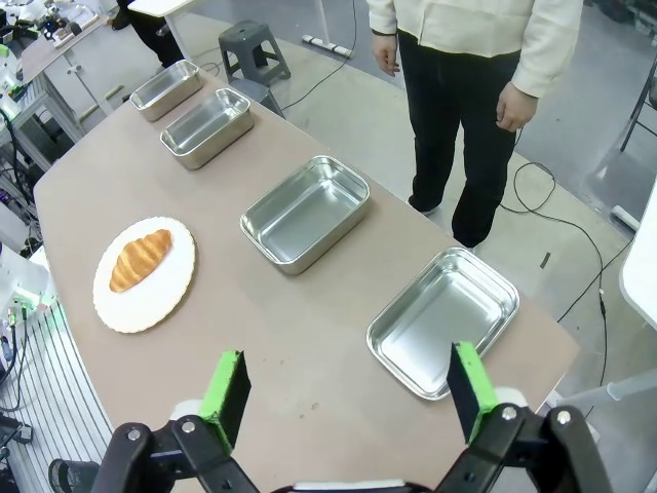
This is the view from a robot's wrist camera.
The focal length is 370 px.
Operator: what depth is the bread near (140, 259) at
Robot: 581 mm
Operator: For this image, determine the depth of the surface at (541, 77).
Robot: 593 mm
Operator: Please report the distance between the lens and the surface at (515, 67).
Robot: 692 mm
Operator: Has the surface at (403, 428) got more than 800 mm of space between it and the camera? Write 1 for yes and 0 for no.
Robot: 0
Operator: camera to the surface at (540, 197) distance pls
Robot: 1541 mm
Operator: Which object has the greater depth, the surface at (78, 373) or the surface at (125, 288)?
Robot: the surface at (78, 373)
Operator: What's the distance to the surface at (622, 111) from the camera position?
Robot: 1712 mm
